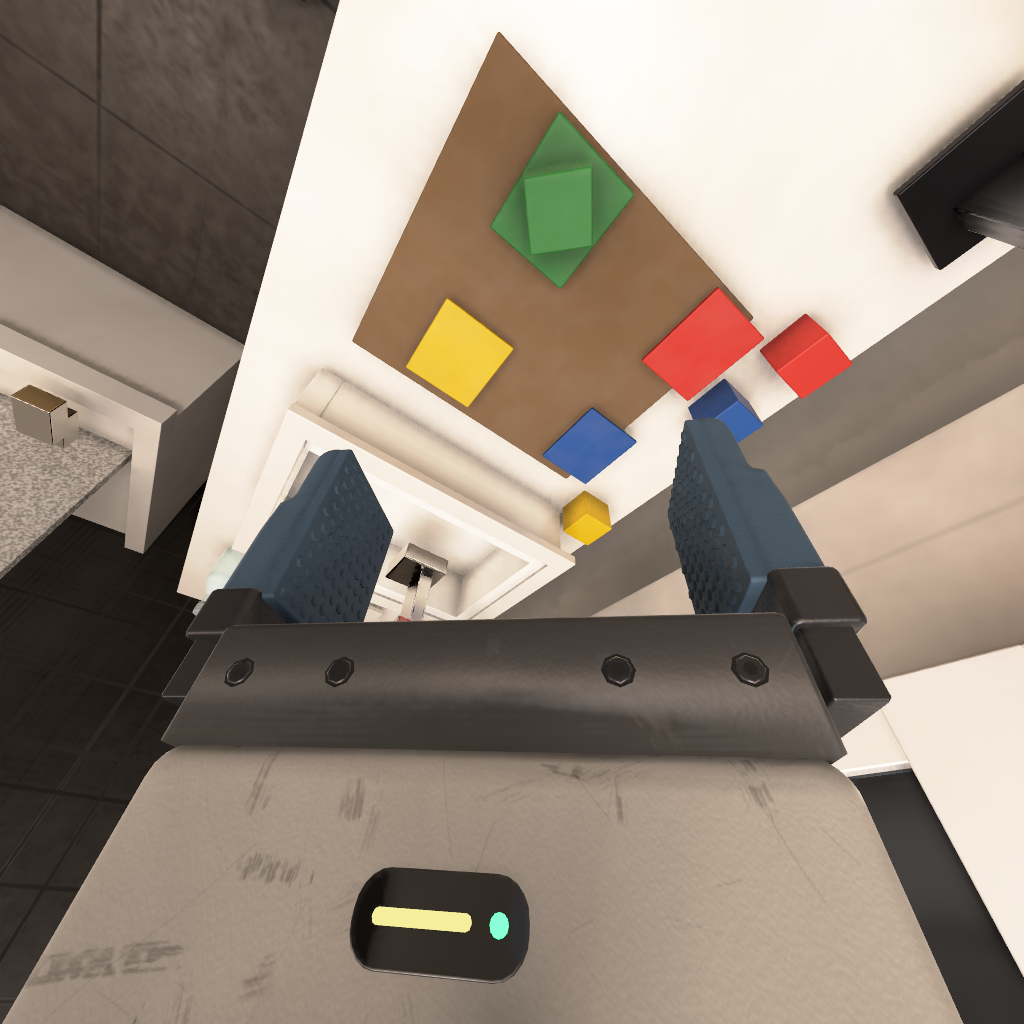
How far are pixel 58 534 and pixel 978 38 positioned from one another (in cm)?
238.1

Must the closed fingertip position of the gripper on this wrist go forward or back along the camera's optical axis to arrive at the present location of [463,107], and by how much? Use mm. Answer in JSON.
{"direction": "forward", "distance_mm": 210}

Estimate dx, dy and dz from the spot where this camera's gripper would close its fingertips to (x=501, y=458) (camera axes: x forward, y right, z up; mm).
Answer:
(504, -18, 73)

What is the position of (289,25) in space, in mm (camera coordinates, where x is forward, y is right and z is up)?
(915, -491, 1073)

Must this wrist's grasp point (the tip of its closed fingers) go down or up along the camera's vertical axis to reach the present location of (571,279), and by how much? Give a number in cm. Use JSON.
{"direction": "up", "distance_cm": 23.1}

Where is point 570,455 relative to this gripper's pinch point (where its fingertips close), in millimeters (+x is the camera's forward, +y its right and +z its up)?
(453, 81, 71)

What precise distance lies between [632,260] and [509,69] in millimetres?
179

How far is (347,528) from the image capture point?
0.119 meters

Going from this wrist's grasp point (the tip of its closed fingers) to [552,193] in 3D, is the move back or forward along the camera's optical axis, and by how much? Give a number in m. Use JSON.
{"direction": "forward", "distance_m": 0.204}

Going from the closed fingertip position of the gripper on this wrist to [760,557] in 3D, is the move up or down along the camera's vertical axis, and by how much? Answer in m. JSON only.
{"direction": "down", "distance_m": 0.018}

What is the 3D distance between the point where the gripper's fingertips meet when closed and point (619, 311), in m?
0.397

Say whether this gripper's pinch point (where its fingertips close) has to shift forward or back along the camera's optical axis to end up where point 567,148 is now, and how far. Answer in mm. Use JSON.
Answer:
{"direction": "forward", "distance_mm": 220}

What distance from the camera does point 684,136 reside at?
14.37 inches

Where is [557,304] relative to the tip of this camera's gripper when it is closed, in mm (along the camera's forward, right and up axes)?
(316, 47, 215)

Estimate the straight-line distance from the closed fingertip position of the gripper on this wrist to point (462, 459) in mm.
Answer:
493

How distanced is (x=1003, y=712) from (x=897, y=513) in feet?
0.821

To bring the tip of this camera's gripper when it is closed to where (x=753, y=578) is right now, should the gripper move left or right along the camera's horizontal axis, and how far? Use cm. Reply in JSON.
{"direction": "right", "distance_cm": 4.2}

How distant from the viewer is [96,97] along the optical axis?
40.01 inches

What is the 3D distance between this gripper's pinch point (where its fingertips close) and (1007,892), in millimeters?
410

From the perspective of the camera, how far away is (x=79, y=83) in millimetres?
1000
